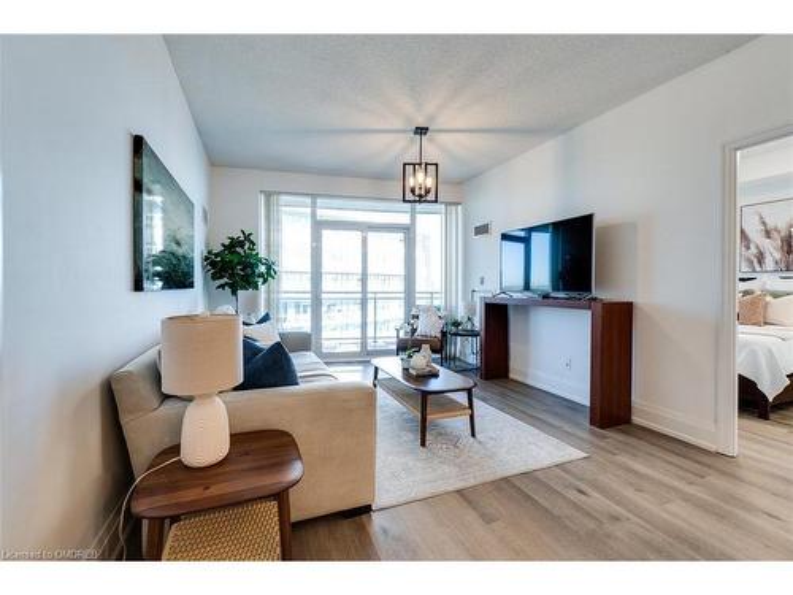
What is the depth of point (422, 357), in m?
2.969
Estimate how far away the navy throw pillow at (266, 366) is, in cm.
172.9
